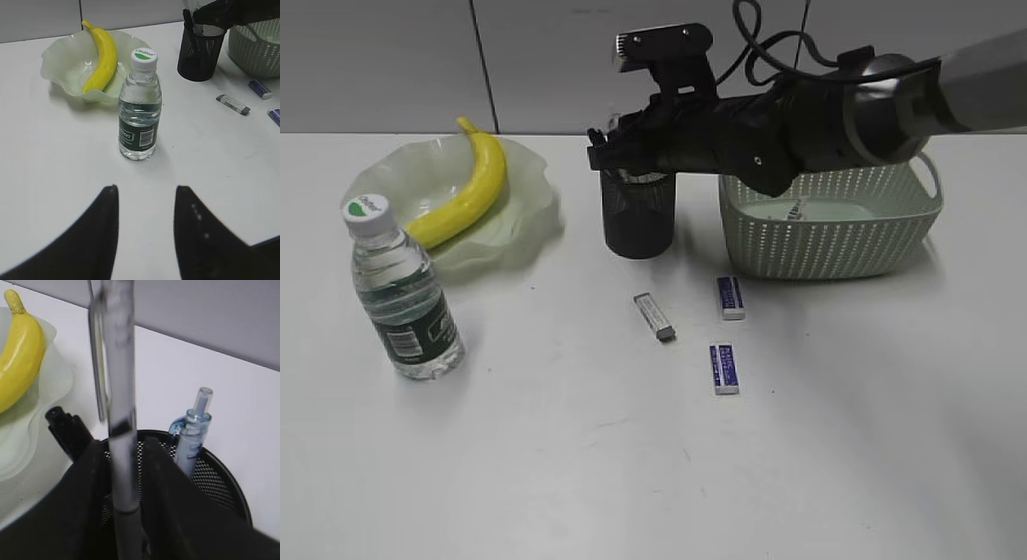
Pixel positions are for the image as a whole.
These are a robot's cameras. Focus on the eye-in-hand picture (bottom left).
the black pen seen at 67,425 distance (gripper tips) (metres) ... 0.03
